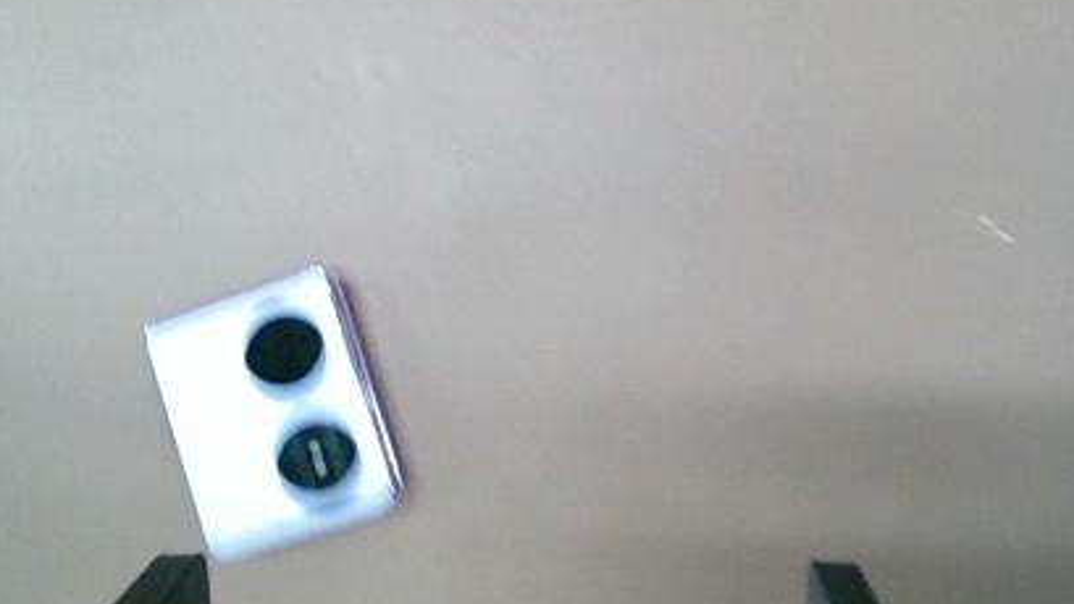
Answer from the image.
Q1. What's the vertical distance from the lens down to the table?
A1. 36.3 cm

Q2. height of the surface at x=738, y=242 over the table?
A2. 0.0 cm

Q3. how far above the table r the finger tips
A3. 20.0 cm

